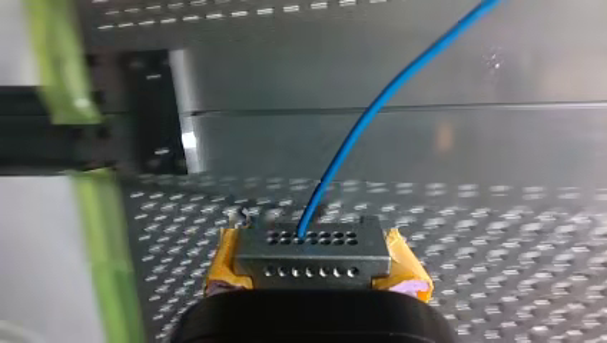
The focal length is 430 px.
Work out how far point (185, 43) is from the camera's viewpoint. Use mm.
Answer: 327 mm
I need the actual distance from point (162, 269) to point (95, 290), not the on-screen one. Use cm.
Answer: 9.0 cm
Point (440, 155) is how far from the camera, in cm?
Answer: 28.8 cm
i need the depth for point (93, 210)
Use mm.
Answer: 401 mm
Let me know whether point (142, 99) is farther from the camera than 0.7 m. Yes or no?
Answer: no
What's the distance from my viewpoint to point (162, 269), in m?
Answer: 0.393 m
